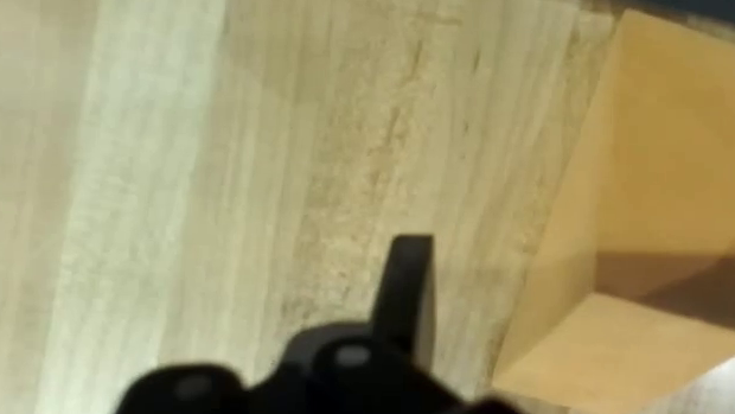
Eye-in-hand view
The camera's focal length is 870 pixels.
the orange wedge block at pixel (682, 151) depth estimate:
7 inches
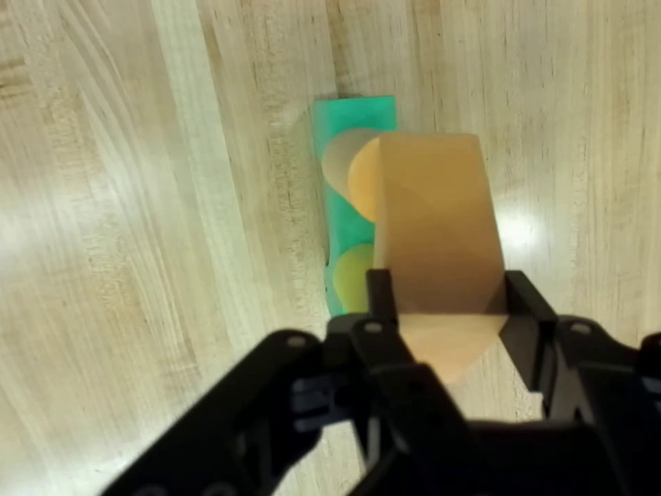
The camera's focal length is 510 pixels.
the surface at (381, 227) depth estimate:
7 inches
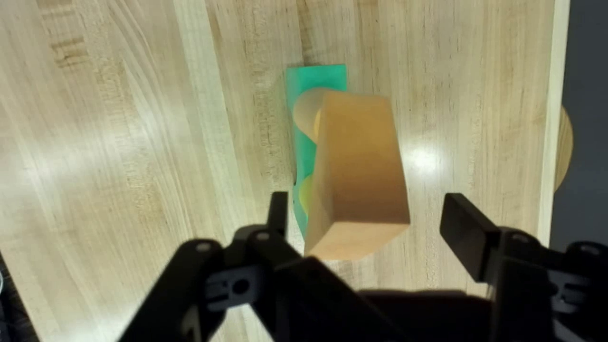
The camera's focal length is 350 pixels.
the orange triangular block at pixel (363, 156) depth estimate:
7 inches
